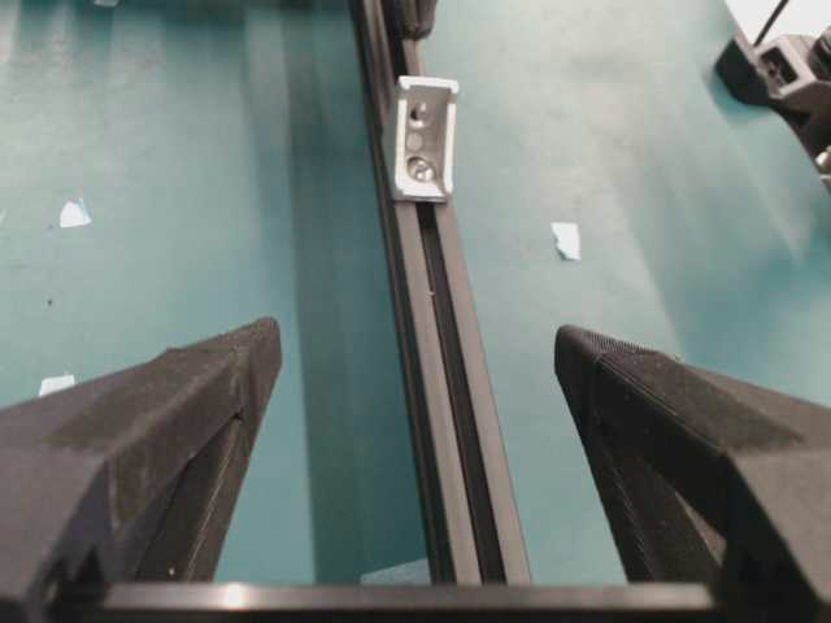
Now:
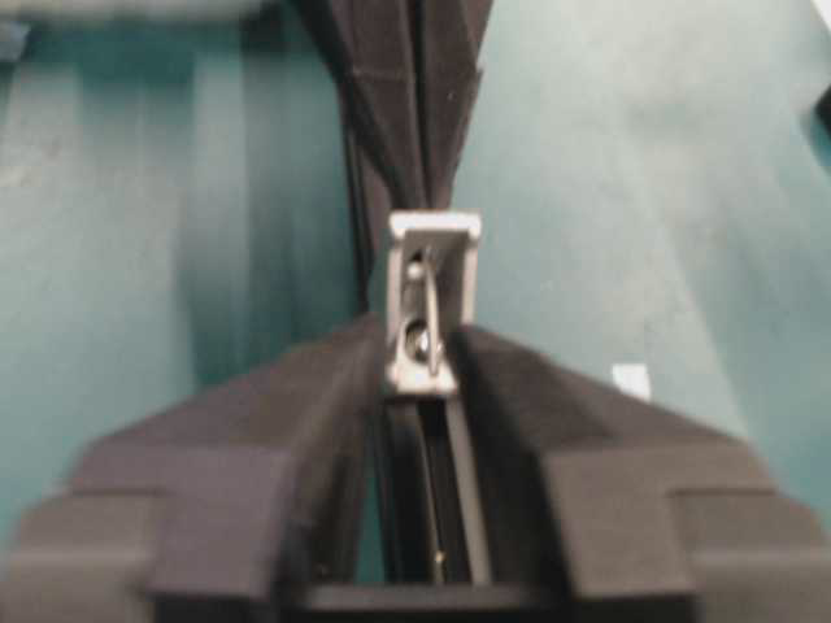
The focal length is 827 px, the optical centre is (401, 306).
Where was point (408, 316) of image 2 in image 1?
[409, 153]
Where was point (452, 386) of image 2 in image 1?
[440, 195]
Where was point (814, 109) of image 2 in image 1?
[713, 67]
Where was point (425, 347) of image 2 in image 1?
[421, 171]
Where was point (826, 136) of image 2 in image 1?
[721, 85]
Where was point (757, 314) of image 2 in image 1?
[660, 198]
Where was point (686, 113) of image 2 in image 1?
[613, 65]
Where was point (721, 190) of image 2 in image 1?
[638, 117]
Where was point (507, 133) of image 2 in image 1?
[478, 71]
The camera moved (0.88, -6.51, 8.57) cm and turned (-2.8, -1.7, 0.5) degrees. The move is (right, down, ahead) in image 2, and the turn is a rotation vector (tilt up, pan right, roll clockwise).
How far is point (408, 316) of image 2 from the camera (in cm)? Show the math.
Same point in image 1: (409, 153)
Lens distortion: small
Corrected for the turn = (409, 153) rotated by (2.8, 1.7, -0.5) degrees = (432, 110)
Disparity in y = 110 - 316 = -206 px
Pixels from centre = 110 - 306 = -196 px
Depth = (focal length * move down - pixels from centre * move ahead) / disparity = (827 * (-6.51) - (-196) * 8.57) / (-206) = (-5383.77 - (-1679.72)) / (-206) = -3704.05 / (-206) = 18.0 cm
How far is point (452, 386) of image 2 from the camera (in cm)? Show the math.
Same point in image 1: (440, 195)
Lens distortion: small
Corrected for the turn = (440, 195) rotated by (2.8, 1.7, -0.5) degrees = (464, 153)
Disparity in y = 153 - 386 = -233 px
Pixels from centre = 153 - 306 = -153 px
Depth = (focal length * move down - pixels from centre * move ahead) / disparity = (827 * (-6.51) - (-153) * 8.57) / (-233) = (-5383.77 - (-1311.21)) / (-233) = -4072.56 / (-233) = 17.5 cm
